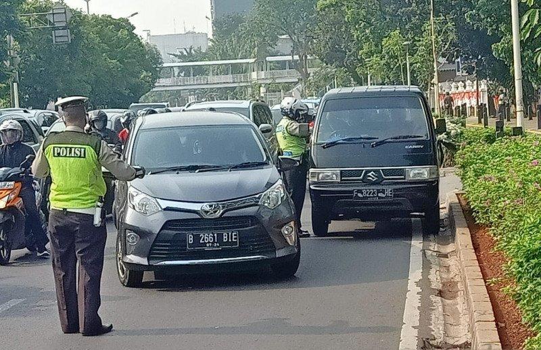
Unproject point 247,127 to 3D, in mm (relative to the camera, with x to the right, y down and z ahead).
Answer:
(-259, -529, 11102)

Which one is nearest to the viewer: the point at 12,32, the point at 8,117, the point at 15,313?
the point at 15,313

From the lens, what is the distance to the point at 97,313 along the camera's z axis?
7938 mm

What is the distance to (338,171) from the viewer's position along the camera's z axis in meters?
12.9

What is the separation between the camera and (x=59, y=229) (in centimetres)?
785

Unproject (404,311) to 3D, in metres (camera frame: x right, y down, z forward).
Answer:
(1.14, 1.16, 8.49)

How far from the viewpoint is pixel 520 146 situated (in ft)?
48.5

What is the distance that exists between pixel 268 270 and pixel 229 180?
1.37 meters

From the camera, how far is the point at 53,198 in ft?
26.0

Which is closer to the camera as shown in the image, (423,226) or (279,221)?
(279,221)

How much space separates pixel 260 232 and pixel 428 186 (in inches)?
150

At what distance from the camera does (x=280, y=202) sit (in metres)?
9.87

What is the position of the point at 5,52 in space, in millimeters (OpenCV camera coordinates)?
(-10715, -4968, 40469)

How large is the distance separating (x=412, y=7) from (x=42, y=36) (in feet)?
67.9

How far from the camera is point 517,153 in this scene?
13922 millimetres

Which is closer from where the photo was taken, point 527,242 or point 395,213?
point 527,242

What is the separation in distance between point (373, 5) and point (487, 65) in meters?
17.8

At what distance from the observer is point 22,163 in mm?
11938

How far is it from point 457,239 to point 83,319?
4.92 metres

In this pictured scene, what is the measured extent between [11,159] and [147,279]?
298cm

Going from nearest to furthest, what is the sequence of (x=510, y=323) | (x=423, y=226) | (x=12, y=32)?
(x=510, y=323) → (x=423, y=226) → (x=12, y=32)

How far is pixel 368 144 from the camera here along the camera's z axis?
12945mm
